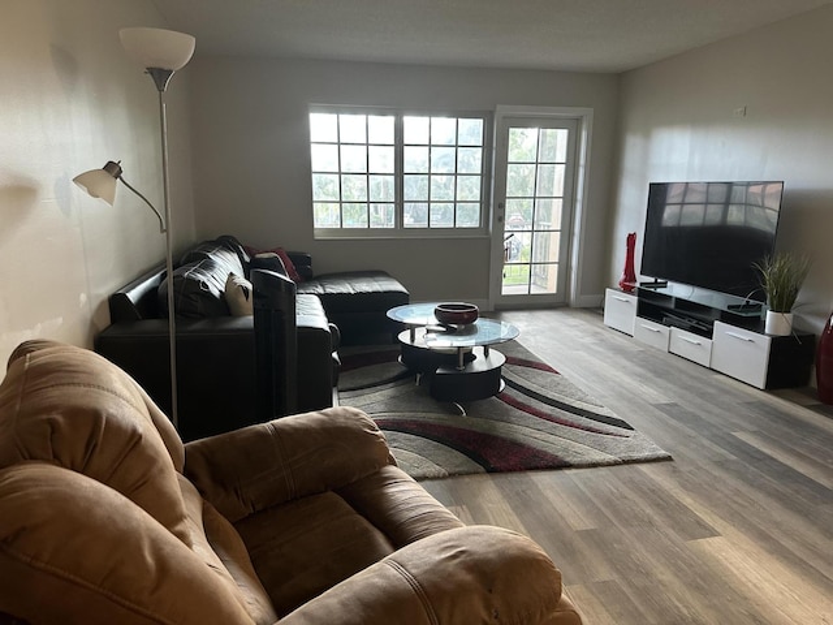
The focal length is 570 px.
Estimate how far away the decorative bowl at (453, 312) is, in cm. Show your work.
Edge pixels: (433, 314), (478, 314)
True size ≈ 27.4 cm
Apparent size = 478 − 433 = 45 px
Depth = focal length × true size ÷ apparent size = 570 × 27.4 ÷ 45 = 347.1 cm
